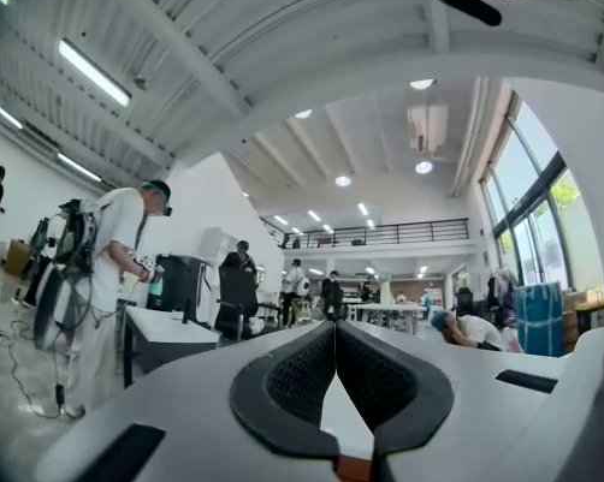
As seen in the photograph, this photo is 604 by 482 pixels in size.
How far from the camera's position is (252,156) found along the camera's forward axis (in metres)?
6.675

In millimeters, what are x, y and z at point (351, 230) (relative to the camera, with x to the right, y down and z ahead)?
(2025, -439, 7185)

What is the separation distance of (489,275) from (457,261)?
2.117m

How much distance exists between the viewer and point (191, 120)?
1.908 meters

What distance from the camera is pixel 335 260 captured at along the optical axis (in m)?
6.718

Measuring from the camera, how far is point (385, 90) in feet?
11.317

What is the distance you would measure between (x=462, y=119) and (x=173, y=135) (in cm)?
623.8

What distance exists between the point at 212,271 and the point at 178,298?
1.933ft

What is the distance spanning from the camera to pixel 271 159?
21.999ft

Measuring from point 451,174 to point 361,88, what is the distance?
6.466m

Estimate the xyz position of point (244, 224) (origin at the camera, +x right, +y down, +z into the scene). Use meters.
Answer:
(-1.421, -0.409, 4.474)

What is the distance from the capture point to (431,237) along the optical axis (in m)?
5.262

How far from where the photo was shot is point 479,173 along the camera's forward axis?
3.622 metres

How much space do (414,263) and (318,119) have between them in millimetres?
6316

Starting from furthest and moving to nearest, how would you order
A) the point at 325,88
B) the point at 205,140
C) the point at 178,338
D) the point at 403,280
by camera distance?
the point at 403,280 → the point at 205,140 → the point at 325,88 → the point at 178,338

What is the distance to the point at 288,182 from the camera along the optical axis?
803.3 centimetres

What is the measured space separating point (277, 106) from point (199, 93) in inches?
39.00

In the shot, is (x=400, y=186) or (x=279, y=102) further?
(x=400, y=186)

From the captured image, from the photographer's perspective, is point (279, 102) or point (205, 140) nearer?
point (279, 102)

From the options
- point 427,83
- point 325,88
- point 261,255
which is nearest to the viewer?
point 325,88

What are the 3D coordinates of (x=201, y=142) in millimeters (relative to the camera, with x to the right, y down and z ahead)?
(-1338, -1252, 2079)

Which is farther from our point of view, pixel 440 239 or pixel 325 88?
pixel 440 239

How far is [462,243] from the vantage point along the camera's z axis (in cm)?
456.3
